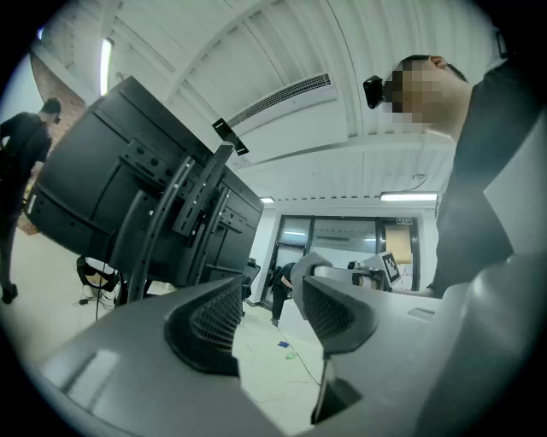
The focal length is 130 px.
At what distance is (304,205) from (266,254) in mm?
1710

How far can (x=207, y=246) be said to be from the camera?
50.1 cm

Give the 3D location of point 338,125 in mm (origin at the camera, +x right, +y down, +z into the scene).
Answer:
(689, -944, 1103)

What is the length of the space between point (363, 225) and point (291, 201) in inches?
78.86

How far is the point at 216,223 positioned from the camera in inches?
21.31

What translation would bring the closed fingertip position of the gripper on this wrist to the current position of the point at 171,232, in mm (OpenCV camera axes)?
(-430, 16, 347)

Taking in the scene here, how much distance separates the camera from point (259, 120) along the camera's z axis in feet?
4.246

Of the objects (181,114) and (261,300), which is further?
(261,300)

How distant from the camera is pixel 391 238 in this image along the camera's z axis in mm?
2337

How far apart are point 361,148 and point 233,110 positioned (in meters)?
1.794

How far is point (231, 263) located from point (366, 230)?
3248 millimetres

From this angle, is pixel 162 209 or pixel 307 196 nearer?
pixel 162 209

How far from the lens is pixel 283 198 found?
3.649 meters

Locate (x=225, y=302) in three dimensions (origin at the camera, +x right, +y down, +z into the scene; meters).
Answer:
(-0.030, 0.055, 0.071)

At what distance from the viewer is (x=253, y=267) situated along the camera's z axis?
8.097ft

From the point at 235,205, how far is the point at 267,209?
3391 millimetres

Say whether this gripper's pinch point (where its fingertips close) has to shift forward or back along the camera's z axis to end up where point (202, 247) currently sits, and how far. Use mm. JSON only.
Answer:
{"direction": "forward", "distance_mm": 378}

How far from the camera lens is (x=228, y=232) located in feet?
2.480

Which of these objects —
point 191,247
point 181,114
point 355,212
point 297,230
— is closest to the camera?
point 191,247

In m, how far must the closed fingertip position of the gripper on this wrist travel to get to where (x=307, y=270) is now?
0.093

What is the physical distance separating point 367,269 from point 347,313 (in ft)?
0.672

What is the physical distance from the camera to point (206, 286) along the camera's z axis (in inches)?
2.69

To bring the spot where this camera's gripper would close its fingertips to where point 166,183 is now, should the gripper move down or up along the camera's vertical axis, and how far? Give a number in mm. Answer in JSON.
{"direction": "up", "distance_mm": 172}

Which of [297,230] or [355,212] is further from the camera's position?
[297,230]

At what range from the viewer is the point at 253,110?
3.935ft

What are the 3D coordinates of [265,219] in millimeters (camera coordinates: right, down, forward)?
(-234, 120, 4067)

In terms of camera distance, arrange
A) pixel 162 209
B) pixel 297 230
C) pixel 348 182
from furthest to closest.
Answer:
pixel 297 230
pixel 348 182
pixel 162 209
